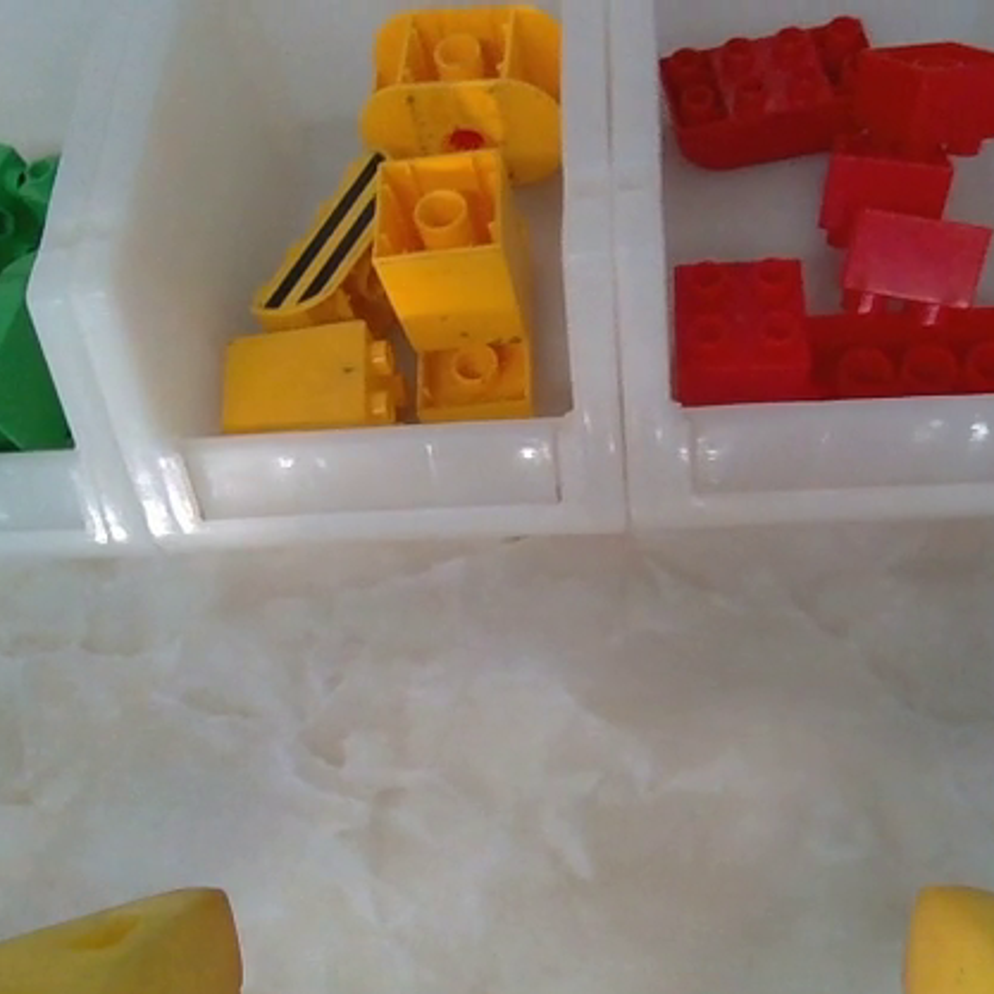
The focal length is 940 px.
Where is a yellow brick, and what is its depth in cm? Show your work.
Position in the image: (325, 375)
Edges: (224, 385), (397, 370)
Span in pixels = √((397 - 224)² + (385 - 370)²) = 174 px
Real span ≈ 4.5 cm
Distance = focal length × real span / span in pixels = 940 × 4.5 / 174 = 24.3 cm
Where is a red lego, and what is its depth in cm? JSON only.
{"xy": [926, 96], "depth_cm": 25.1}
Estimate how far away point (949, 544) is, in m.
0.244
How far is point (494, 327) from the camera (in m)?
0.250
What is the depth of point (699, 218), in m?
0.287
